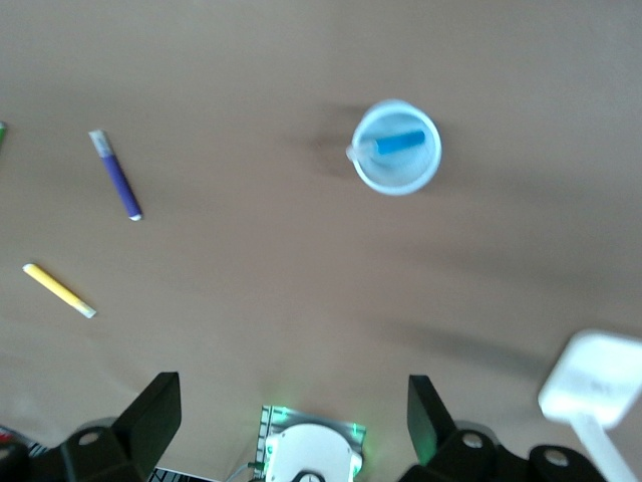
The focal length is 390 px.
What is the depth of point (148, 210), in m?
0.58
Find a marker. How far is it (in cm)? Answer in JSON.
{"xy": [98, 138], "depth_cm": 53.1}
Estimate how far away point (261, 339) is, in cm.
65.1
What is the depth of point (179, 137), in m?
0.52
